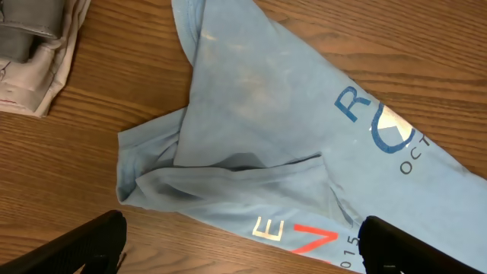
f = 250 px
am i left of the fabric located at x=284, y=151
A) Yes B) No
A) Yes
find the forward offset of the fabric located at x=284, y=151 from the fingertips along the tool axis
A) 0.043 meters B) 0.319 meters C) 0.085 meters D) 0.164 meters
D) 0.164 meters
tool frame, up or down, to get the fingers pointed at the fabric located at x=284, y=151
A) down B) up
A) down
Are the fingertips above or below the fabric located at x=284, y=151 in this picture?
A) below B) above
A) below
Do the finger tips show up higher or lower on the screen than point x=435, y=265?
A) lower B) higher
B) higher
